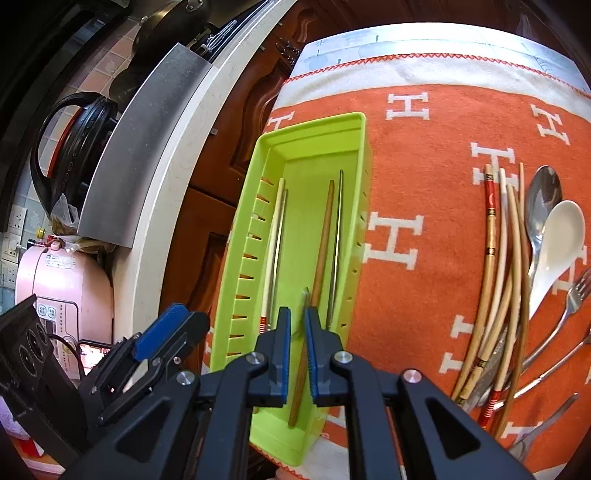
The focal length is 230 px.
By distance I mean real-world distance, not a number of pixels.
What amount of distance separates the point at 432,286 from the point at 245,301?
0.562 ft

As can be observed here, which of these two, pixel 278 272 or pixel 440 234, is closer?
pixel 440 234

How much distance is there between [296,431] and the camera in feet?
0.563

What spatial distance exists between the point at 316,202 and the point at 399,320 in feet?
0.432

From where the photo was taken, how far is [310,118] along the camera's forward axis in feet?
0.808

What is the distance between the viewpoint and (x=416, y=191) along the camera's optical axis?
0.165 metres

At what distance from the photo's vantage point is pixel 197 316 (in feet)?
0.447

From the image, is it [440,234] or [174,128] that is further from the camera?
[174,128]

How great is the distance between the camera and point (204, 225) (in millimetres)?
316

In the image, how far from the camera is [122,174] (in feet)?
0.736

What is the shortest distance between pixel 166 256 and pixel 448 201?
1.011ft

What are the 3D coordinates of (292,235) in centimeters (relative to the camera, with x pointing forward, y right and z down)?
(22.4, -0.3, -1.9)

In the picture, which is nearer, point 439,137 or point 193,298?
point 439,137

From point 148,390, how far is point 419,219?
0.218 meters

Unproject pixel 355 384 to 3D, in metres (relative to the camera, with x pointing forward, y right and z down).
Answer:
(0.064, 0.020, 0.043)

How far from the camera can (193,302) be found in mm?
320

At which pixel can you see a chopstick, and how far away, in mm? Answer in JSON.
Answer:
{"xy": [318, 270], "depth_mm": 199}

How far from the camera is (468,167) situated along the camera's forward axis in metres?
0.139
